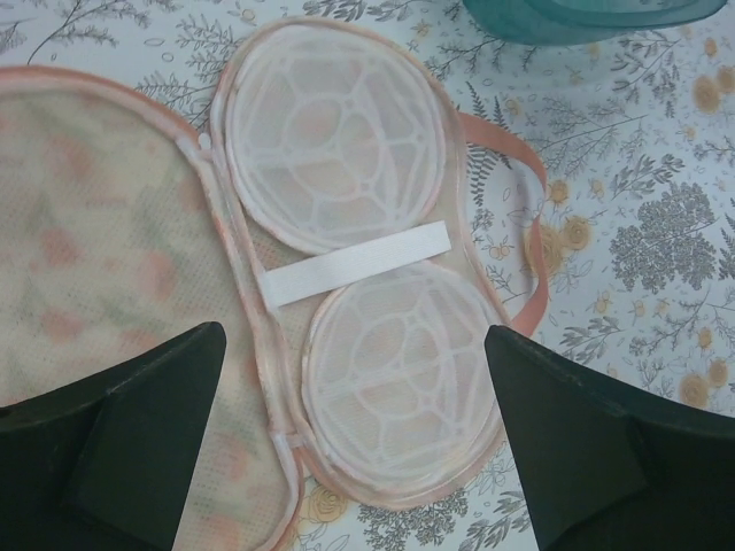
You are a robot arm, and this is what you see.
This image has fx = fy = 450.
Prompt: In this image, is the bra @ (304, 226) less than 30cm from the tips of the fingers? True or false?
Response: True.

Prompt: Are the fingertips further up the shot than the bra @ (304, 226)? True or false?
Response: False.

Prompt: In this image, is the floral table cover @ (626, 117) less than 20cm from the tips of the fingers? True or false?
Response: False.

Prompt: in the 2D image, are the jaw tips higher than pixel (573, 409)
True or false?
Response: True.

